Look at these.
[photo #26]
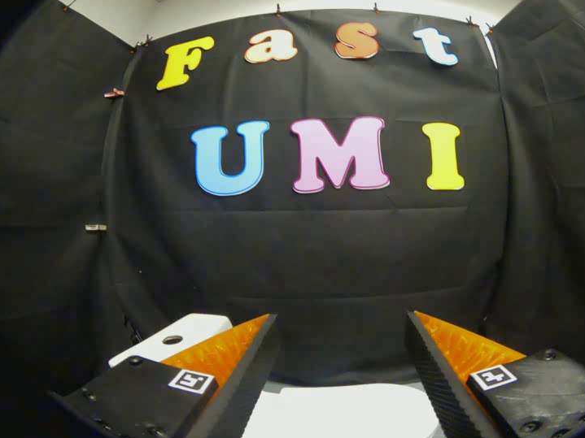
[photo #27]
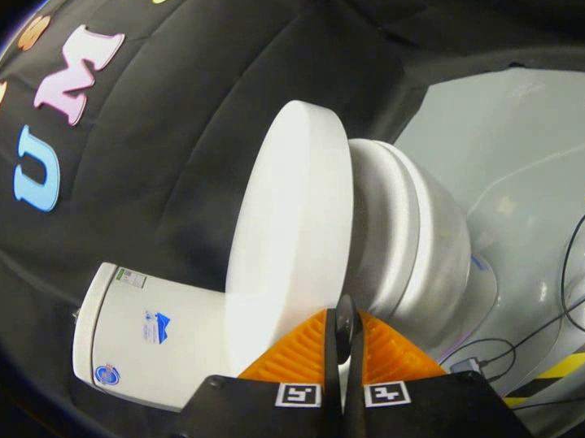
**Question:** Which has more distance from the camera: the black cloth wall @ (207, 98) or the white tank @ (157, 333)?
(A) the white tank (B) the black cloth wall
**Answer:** (B)

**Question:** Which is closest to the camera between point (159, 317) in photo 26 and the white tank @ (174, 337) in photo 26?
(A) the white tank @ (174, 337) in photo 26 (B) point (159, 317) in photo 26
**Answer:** (A)

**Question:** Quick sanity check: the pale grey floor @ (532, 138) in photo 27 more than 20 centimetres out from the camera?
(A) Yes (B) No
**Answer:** (A)

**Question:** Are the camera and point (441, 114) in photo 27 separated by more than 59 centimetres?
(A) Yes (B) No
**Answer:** (A)

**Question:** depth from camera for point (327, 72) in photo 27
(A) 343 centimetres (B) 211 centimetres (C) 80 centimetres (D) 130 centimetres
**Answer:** (C)

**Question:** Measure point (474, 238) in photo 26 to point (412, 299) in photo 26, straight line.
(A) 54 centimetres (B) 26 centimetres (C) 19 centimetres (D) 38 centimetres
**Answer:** (D)

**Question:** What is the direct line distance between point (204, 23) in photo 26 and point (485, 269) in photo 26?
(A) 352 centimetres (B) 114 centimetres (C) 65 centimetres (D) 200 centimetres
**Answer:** (D)

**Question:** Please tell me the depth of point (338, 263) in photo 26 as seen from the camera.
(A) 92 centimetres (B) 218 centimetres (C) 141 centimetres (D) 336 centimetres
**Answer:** (A)

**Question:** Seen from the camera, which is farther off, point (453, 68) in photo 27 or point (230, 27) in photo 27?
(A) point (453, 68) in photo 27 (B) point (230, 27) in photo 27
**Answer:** (A)

